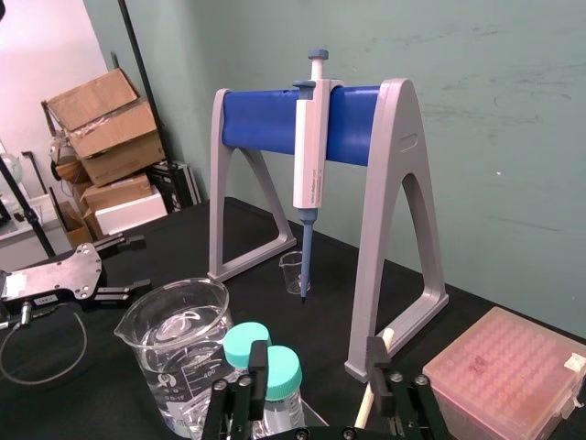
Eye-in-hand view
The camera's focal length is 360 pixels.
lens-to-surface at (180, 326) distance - 0.331 metres
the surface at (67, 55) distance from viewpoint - 2.214 metres
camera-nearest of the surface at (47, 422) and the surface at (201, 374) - the surface at (201, 374)
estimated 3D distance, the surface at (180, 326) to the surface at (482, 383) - 0.259 metres
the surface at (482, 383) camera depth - 0.280 metres
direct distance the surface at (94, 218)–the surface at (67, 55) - 1.217 metres
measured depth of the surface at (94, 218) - 1.727 metres
